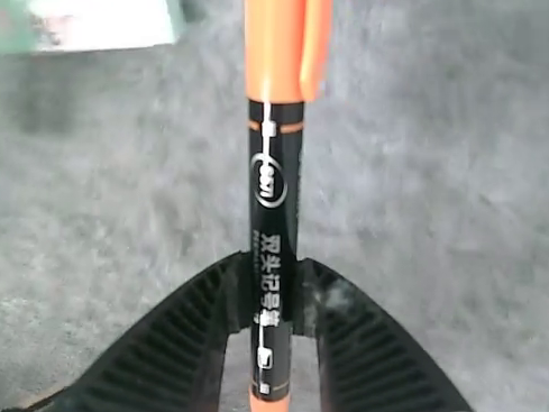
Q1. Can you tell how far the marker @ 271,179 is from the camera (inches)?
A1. 4.4in from the camera.

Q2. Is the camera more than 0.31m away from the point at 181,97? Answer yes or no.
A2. no

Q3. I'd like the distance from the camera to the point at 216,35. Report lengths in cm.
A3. It's 15.5cm away.

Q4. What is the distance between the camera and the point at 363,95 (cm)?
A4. I'd say 15.9cm.

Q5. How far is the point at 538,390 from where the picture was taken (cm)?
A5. 22.4cm or so.

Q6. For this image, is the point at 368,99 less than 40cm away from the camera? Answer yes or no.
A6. yes

